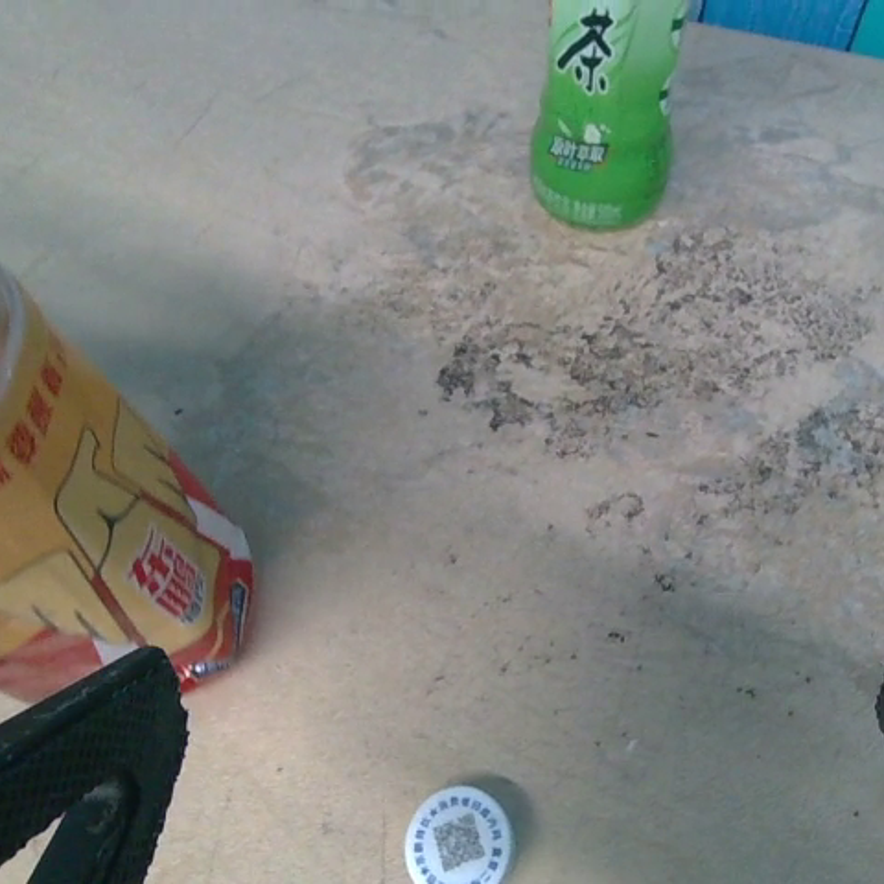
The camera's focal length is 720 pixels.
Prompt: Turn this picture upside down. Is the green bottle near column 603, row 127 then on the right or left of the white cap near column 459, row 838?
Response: Left

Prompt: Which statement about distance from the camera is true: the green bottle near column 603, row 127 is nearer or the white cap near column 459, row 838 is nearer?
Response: The white cap is nearer

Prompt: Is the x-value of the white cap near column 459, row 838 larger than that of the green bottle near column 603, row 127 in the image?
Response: No

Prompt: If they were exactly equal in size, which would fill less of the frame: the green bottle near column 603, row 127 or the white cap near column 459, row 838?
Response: The green bottle

